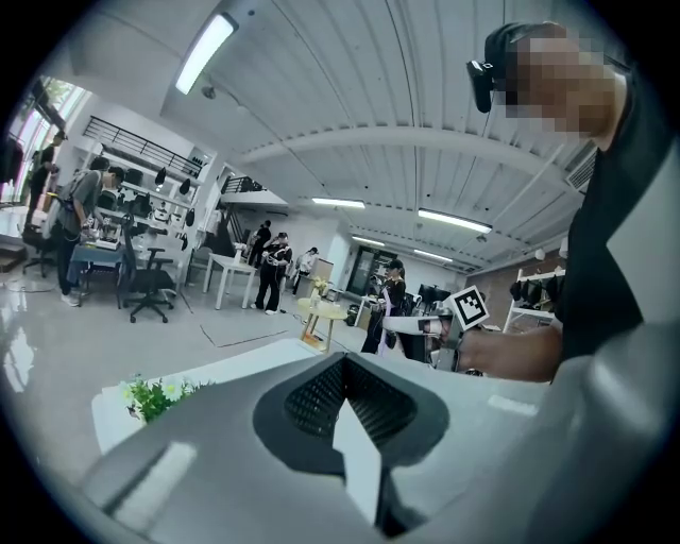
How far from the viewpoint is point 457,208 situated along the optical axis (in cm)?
237.9

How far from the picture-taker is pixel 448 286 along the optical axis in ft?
13.974

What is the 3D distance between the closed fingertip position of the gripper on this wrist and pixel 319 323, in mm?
2975

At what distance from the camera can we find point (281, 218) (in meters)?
4.898

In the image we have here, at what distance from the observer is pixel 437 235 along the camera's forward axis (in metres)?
3.697

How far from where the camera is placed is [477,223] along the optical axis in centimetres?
191.4

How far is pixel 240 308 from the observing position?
246.6 cm

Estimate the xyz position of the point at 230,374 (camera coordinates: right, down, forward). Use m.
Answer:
(-0.349, 0.317, 0.393)

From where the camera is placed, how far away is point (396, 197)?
2.805 metres

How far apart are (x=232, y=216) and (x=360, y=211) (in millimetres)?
4916

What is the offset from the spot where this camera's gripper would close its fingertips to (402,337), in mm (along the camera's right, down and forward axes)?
(114, 77, 193)

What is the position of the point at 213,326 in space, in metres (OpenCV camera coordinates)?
(-1.605, 0.666, 1.635)

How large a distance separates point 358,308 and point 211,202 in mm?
5174

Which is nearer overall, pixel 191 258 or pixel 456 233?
pixel 191 258

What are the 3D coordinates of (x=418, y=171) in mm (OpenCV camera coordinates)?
(1085, -1455, 1942)

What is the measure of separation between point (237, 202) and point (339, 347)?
20.033ft

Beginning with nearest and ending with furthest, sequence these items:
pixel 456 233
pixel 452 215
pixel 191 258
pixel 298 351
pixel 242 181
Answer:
pixel 298 351 → pixel 452 215 → pixel 191 258 → pixel 456 233 → pixel 242 181

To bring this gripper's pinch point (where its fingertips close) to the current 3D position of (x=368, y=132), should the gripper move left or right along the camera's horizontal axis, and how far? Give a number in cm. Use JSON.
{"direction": "right", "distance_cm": 28.8}

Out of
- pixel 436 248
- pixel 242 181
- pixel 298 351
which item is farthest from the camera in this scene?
pixel 242 181

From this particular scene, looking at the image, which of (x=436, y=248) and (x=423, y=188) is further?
(x=436, y=248)

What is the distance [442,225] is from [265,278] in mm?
3794

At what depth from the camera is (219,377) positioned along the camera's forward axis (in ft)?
1.180

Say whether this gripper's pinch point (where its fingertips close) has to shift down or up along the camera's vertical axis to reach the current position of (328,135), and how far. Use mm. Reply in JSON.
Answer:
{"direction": "up", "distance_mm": 1820}

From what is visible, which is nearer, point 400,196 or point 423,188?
point 423,188

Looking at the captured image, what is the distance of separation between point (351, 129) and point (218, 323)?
9.727 feet

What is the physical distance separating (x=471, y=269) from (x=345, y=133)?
4894 mm

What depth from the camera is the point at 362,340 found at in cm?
294.9
